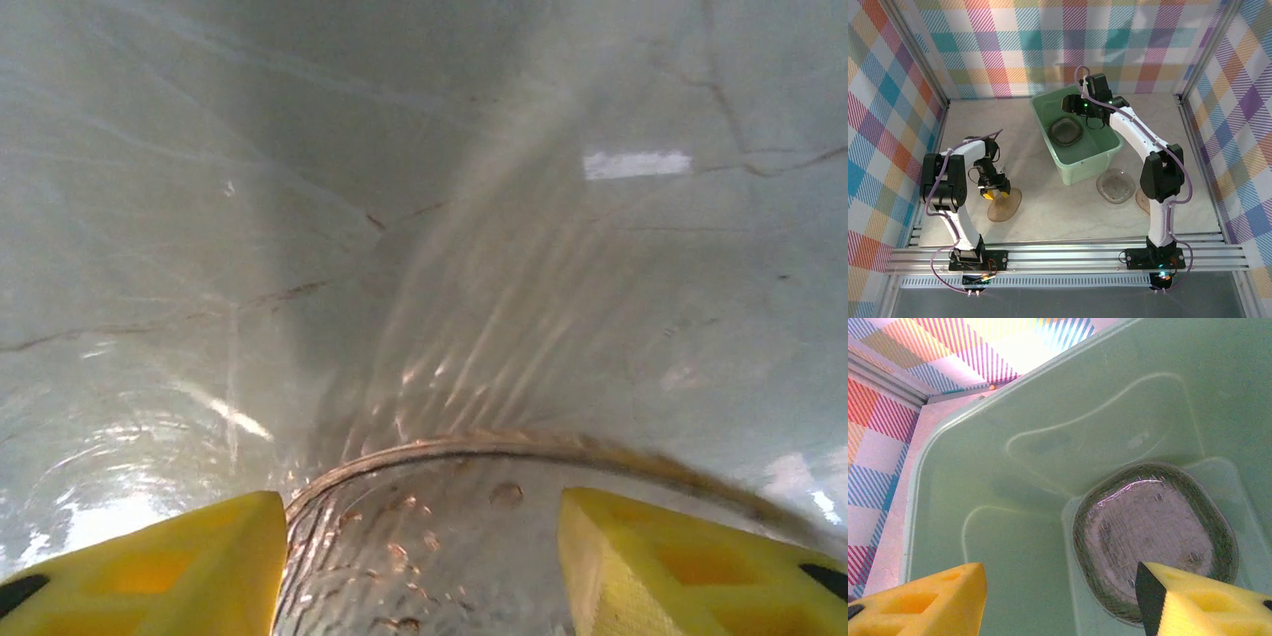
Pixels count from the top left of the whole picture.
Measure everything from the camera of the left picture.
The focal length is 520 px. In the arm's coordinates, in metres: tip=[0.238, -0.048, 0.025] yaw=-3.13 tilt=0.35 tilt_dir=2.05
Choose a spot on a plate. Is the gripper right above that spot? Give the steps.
Plate: at (437, 530)
Going straight down, the gripper lands at: (418, 503)
Error right in the image ≈ 0.003 m
Error up in the image ≈ -0.008 m
Image right, in the arm's axes = (cos(yaw), sin(yaw)) = (cos(-3.13), sin(-3.13)) = (-1.000, -0.012)
Image up, in the arm's axes = (-sin(yaw), cos(yaw)) = (0.012, -1.000)
Move = error right × image right + error up × image up = 0.003 × (-1.000, -0.012) + (-0.008) × (0.012, -1.000) = (-0.003, 0.008) m
Goal = tip + move = (0.238, -0.048) + (-0.003, 0.008) = (0.235, -0.040) m
Distance to move = √((-0.003)² + 0.008²) = 0.009 m
Lined up (within 0.02 m)? 0.009 < 0.02, so yes
